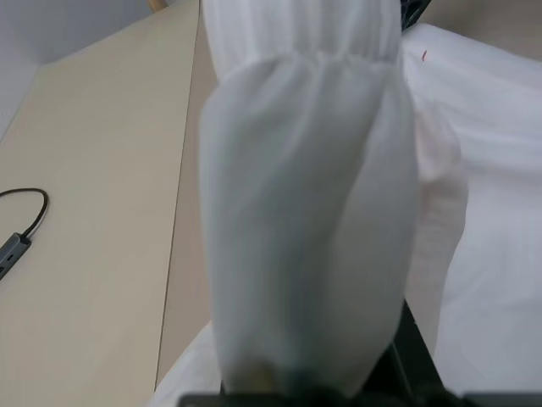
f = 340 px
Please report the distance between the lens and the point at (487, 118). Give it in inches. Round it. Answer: Estimated at 9 in.
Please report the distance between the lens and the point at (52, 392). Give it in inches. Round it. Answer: Estimated at 11 in.
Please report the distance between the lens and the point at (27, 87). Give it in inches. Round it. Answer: Estimated at 26 in.
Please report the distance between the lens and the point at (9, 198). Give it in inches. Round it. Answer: Estimated at 19 in.
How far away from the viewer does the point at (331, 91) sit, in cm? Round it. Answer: 6 cm.
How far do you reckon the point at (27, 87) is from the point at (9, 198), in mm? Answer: About 313 mm apart.
